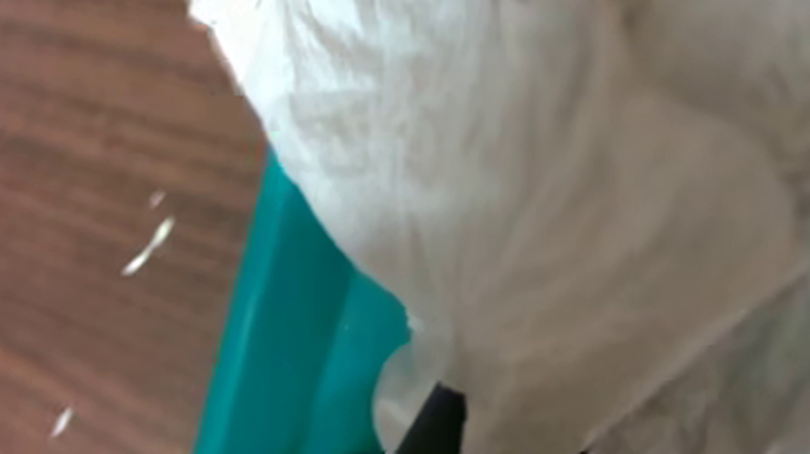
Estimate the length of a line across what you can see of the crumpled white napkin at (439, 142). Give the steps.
Physical span ≈ 5.6 cm
Endpoints: (329, 233), (613, 0)
Apparent span = √((613 - 329)² + (233 - 0)²) = 367 px
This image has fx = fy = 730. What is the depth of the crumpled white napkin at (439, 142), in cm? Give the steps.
Depth = focal length × physical span / apparent span = 730 × 5.6 / 367 = 11.1 cm
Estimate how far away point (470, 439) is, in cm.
7.1
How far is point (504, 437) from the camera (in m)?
0.072
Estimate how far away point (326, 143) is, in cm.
11.2
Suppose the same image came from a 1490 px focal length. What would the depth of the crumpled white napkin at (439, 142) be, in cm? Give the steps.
Depth = focal length × physical span / apparent span = 1490 × 5.6 / 367 = 22.7 cm
